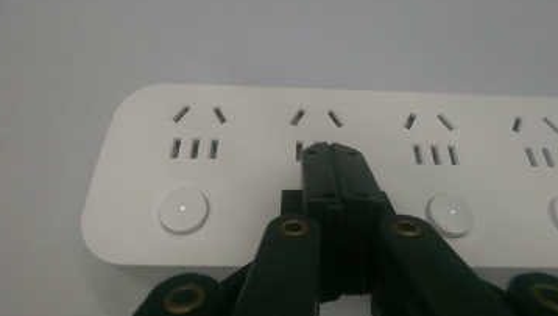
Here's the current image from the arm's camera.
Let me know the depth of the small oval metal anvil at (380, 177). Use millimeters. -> Not in view
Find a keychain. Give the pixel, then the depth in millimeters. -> Can't see any keychain
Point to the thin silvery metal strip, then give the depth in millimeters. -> Can't see any thin silvery metal strip
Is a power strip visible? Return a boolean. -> True
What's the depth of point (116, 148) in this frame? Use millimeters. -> 117 mm
